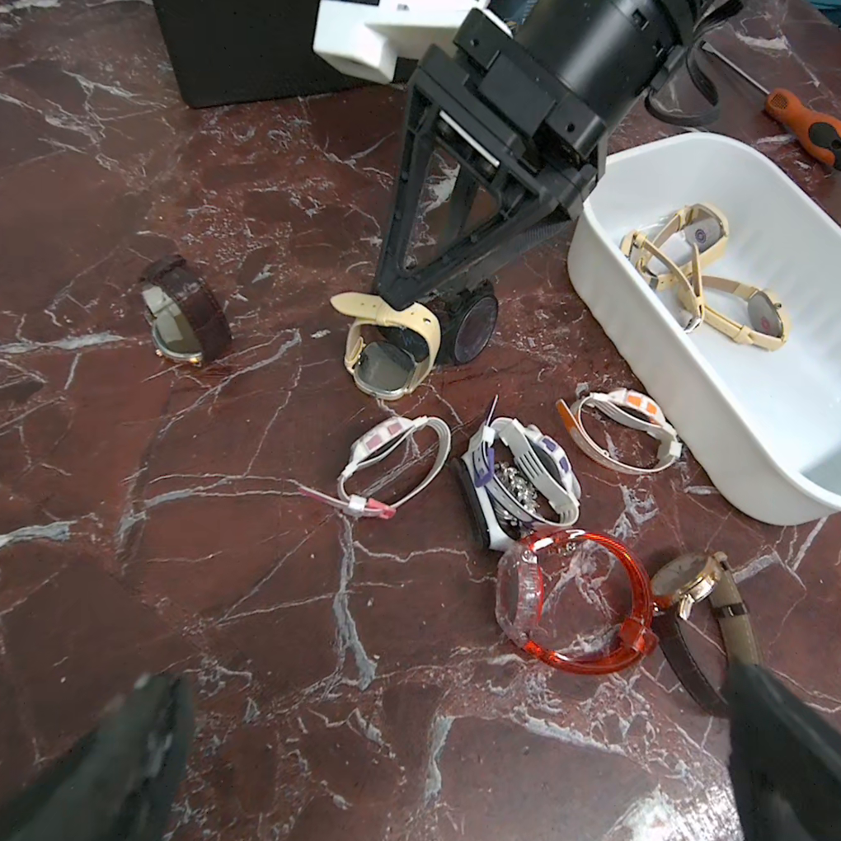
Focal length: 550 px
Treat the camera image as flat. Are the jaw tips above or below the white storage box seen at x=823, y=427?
below
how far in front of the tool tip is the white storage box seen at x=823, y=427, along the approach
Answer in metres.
roughly 0.248 metres
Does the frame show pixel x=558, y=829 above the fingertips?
no
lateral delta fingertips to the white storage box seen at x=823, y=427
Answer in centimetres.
right 24.1 centimetres
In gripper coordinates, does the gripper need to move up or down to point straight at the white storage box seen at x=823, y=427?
down
